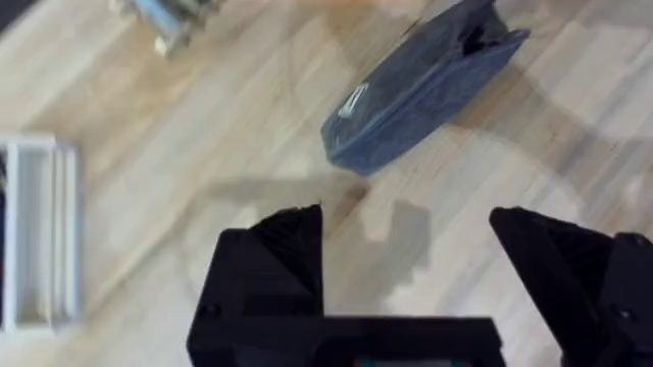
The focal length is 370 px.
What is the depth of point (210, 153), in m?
0.407
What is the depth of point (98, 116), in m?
0.402
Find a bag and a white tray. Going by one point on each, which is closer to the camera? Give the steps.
Bag: at (414, 92), depth: about 32.9 cm
White tray: at (37, 234), depth: about 36.8 cm
Depths: 32.9 < 36.8
Answer: bag
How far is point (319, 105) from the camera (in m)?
0.419
